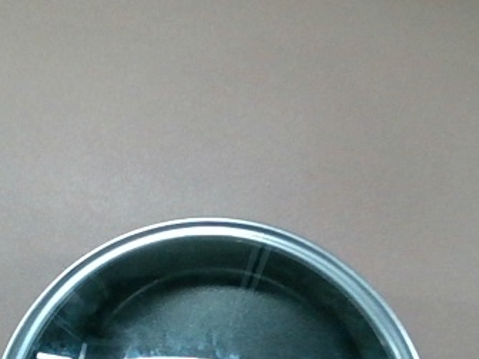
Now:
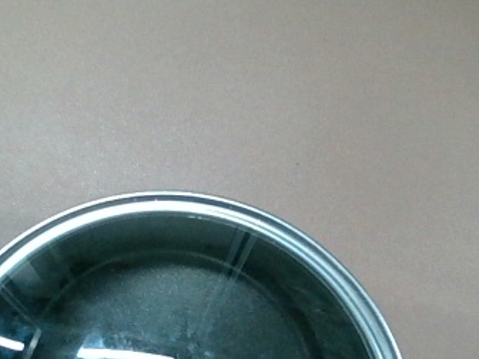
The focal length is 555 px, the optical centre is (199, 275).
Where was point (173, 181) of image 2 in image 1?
[197, 204]
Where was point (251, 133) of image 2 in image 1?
[263, 152]
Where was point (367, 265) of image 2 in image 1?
[385, 261]
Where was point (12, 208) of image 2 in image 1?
[54, 244]
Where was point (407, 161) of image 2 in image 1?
[411, 161]
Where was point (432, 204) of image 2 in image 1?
[440, 197]
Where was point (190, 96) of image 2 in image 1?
[204, 125]
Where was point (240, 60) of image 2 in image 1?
[246, 88]
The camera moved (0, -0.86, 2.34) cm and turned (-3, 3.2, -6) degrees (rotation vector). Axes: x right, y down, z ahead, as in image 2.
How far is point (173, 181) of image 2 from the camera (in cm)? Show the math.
Match in image 1: (197, 204)
Lens distortion: small
With the camera's turn undone = (197, 204) rotated by (3, -3.2, 6) degrees = (175, 173)
Shift in y = 173 - 181 = -8 px, too small to triangulate
Estimated depth: about 27.8 cm
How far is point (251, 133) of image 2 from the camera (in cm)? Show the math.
Match in image 1: (263, 152)
Lens distortion: small
With the camera's turn undone = (263, 152) rotated by (3, -3.2, 6) degrees = (247, 128)
Shift in y = 128 - 133 = -5 px, too small to triangulate
Estimated depth: about 27.9 cm
